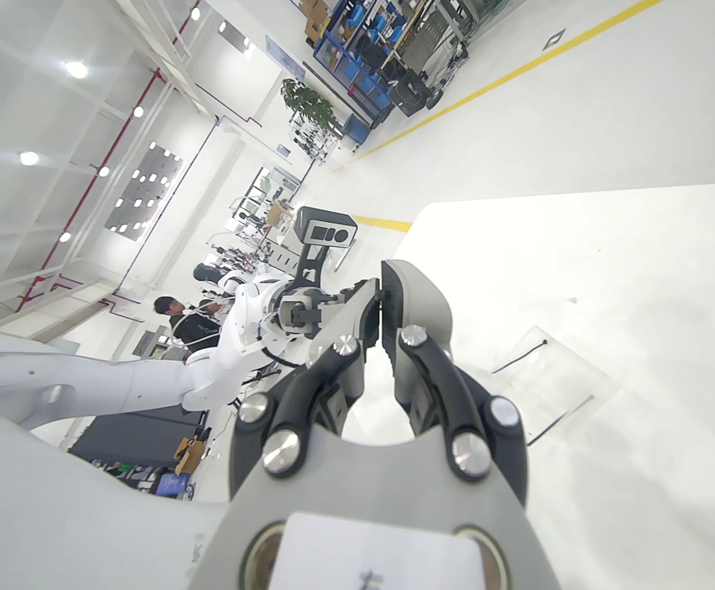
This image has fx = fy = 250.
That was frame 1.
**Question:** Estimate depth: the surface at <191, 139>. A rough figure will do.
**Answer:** I'd estimate 552cm.

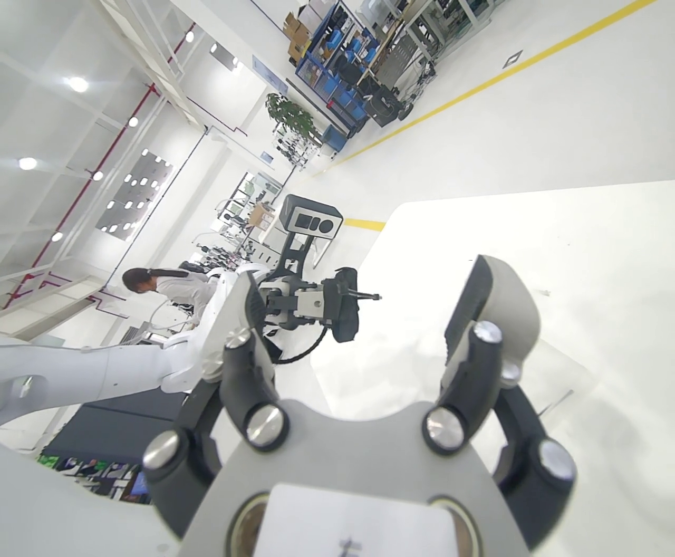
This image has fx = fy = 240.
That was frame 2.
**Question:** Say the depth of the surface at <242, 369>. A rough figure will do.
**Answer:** Its depth is about 7cm.

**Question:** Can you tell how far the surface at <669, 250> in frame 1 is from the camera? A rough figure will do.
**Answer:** Roughly 30cm from the viewpoint.

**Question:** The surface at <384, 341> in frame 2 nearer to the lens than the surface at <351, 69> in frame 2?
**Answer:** yep

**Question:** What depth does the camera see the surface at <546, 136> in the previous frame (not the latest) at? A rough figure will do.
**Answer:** 147cm or so.

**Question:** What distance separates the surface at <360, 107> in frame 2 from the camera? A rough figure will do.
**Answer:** The camera is 441cm from the surface at <360, 107> in frame 2.

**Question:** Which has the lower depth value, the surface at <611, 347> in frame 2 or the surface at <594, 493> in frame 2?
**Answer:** Pretty sure it's the surface at <594, 493> in frame 2.

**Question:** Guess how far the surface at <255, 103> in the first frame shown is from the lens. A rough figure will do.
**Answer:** About 561cm.

